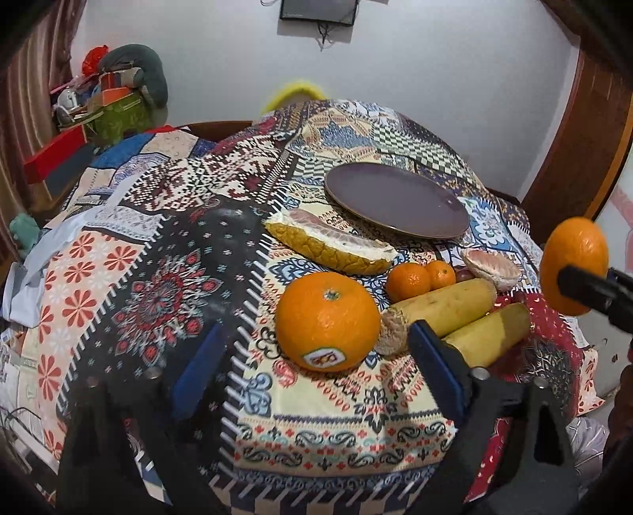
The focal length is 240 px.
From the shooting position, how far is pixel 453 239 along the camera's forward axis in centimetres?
25.4

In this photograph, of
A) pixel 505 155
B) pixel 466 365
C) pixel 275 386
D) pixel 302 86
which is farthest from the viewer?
pixel 505 155

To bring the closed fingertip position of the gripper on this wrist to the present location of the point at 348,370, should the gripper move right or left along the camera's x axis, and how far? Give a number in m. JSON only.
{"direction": "right", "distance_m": 0.020}

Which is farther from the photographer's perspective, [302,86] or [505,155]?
[505,155]

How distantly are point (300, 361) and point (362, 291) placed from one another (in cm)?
5.3

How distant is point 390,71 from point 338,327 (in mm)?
1541

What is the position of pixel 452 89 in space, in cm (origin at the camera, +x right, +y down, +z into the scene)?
(87.3, -107.2, 112.5)

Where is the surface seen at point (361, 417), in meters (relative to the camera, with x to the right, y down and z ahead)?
(0.025, 0.091, 0.114)

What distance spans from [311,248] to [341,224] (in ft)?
0.20

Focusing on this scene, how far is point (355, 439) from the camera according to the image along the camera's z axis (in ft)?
0.34

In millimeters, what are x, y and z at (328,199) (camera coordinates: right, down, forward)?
(12, -64, 275)

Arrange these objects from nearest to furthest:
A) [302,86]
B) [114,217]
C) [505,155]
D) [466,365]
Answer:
[466,365], [114,217], [302,86], [505,155]

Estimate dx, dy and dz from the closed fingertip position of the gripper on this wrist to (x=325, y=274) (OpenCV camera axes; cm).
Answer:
(0.5, -2.3, 1.5)

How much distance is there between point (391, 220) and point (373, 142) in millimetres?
314

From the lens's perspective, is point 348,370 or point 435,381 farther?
point 348,370

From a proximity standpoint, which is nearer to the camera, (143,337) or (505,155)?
(143,337)

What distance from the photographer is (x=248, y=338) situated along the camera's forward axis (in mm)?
140

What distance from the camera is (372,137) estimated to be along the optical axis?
51.5 cm

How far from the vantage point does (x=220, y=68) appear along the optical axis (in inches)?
40.39

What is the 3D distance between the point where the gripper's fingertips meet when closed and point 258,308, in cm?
4.7

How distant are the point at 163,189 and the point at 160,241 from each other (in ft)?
0.30

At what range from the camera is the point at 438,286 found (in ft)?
0.60

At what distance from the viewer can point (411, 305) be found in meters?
0.15

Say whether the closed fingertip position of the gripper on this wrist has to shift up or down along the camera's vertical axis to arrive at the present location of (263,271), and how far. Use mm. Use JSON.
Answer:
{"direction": "up", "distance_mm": 22}

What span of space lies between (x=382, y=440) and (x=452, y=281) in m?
0.14

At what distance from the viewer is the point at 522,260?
9.95 inches

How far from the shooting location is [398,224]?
0.828ft
